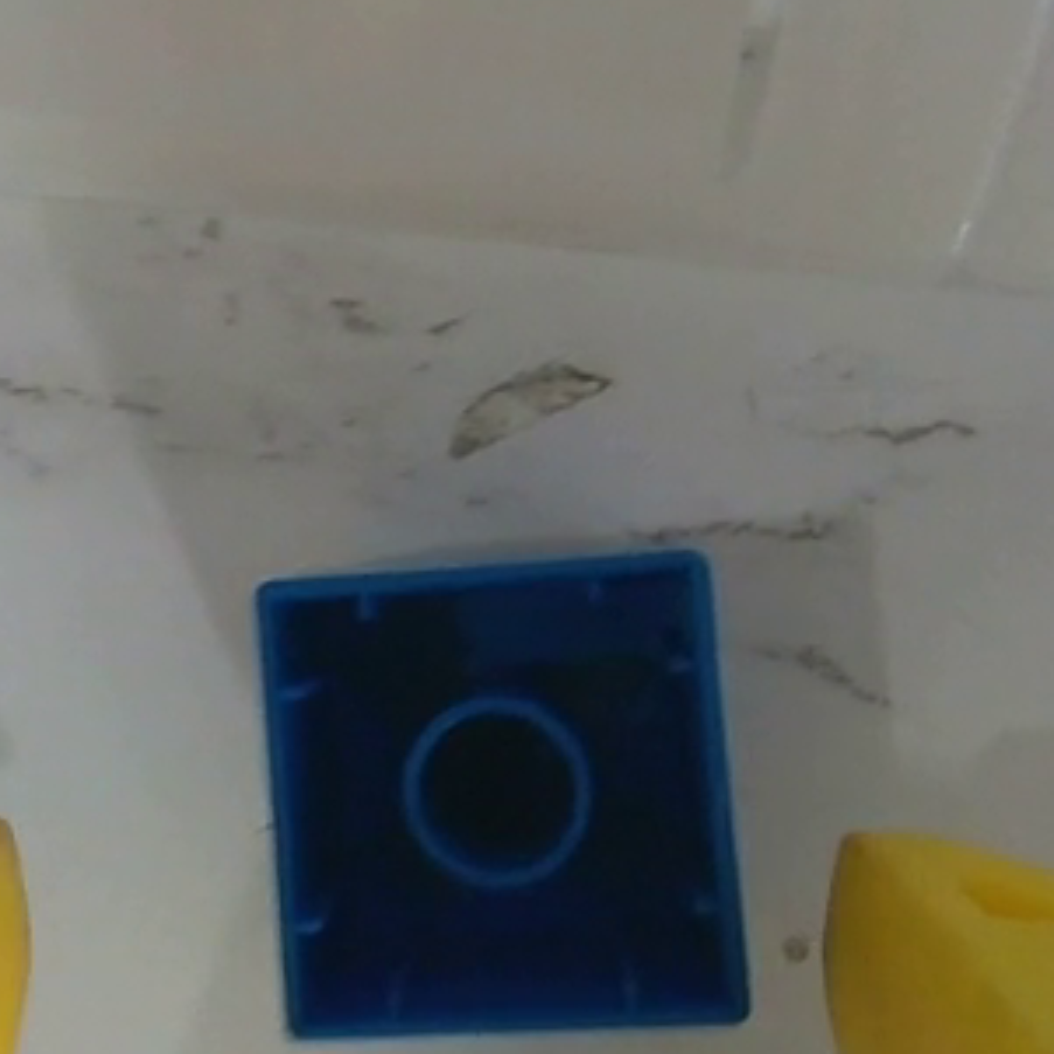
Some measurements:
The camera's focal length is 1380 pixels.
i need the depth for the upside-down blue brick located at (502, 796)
That's 9.9 centimeters.
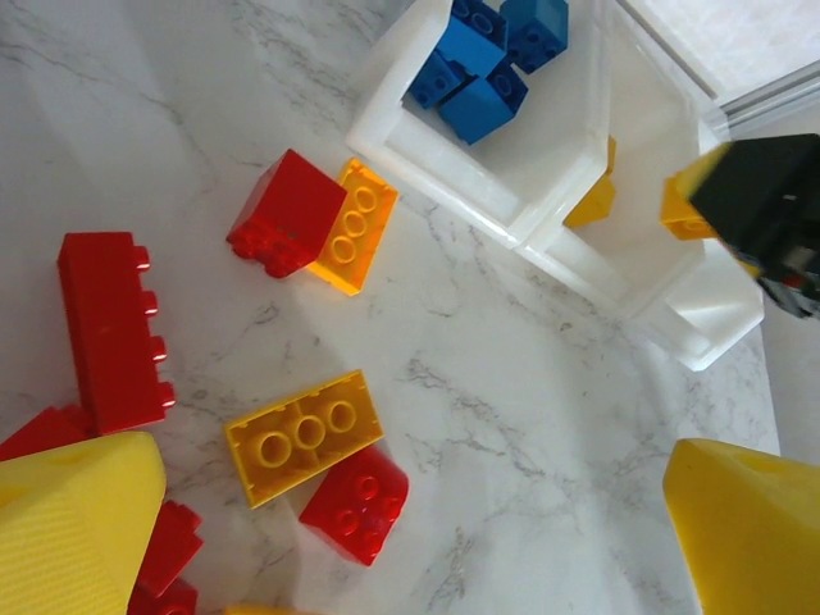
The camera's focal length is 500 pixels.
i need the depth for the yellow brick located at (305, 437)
That's 20.3 centimeters.
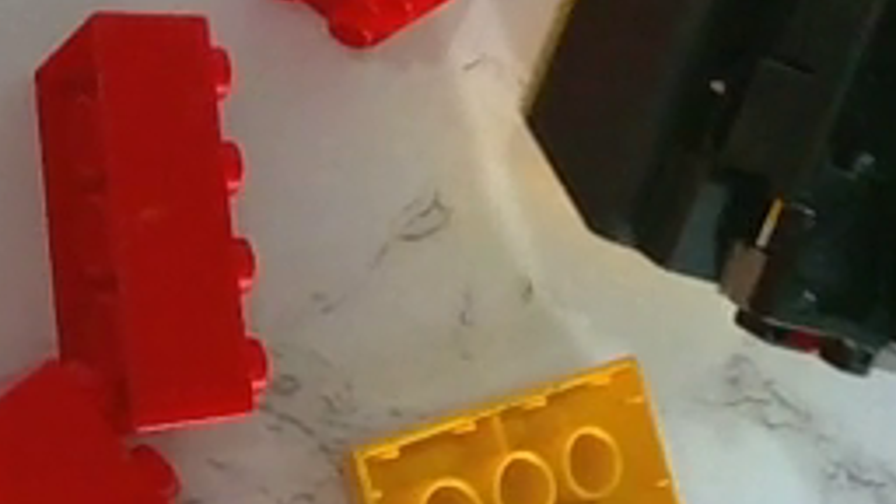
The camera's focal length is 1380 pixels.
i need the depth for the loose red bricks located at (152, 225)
That's 20.5 centimeters.
